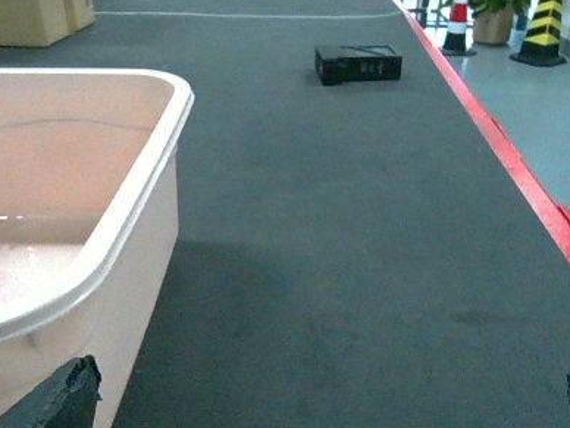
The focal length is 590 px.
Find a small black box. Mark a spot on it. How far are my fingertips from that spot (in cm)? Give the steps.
Where the fingertips would meet: at (329, 373), depth ≈ 10.1 cm
Small black box: at (357, 63), depth ≈ 97.4 cm
Ahead = object depth − fingertip depth = 97.4 − 10.1 = 87.3 cm
Right of the fingertips ≈ 12.5 cm
Down from the fingertips ≈ -31.8 cm
Distance = √(ahead² + right² + down²) = √(87.3² + 12.5² + (-31.8)²) = 93.7 cm
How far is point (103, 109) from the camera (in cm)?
49.0
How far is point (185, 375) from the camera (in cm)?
40.2
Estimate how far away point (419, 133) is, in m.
0.797
